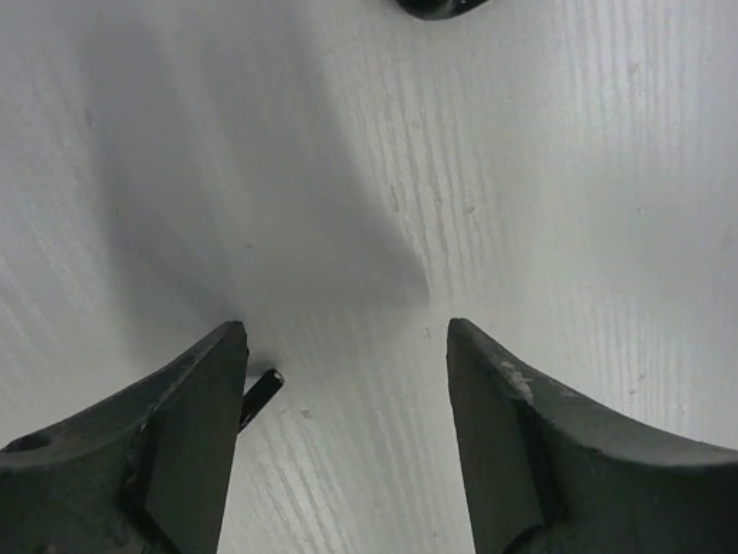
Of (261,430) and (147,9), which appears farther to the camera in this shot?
(261,430)

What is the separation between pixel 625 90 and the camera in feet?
0.46

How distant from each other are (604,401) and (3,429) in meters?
0.18

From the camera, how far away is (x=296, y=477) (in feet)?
0.58

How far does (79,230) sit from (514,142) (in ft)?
0.35

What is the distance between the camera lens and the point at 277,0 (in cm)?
11.3

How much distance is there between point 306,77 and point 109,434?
83mm

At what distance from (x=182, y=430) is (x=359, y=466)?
0.332ft

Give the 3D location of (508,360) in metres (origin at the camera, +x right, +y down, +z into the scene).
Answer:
(0.028, 0.016, 0.111)

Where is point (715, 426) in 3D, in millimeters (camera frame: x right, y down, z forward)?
(133, 57, 217)

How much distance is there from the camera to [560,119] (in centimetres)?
14.1

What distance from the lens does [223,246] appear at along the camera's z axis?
0.444 feet

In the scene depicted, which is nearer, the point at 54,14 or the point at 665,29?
the point at 54,14

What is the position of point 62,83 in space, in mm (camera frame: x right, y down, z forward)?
(-63, -40, 110)

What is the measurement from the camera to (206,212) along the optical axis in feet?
0.43

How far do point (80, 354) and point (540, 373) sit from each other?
0.364 feet

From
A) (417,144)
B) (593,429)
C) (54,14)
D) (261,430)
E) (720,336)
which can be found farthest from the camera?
(720,336)

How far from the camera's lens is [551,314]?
17.1 centimetres

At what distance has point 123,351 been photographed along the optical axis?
142 mm

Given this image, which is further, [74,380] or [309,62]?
[74,380]

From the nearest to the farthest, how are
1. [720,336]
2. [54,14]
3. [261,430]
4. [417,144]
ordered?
[54,14] → [417,144] → [261,430] → [720,336]

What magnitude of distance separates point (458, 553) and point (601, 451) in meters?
0.17

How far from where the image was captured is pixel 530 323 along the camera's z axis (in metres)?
0.17
